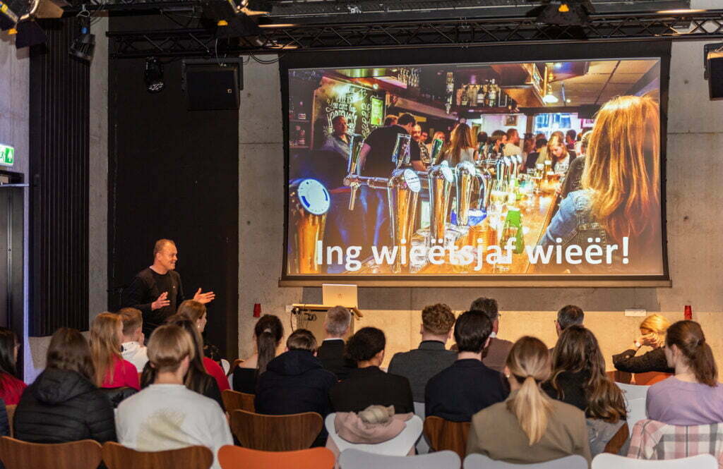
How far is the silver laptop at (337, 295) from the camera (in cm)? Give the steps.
Edges: (321, 295), (357, 295)
Physical size ≈ 35.4 cm
Apparent size = 357 − 321 = 36 px
Focal length ≈ 800 px
Distance = focal length × physical size ÷ apparent size = 800 × 35.4 ÷ 36 = 786.7 cm
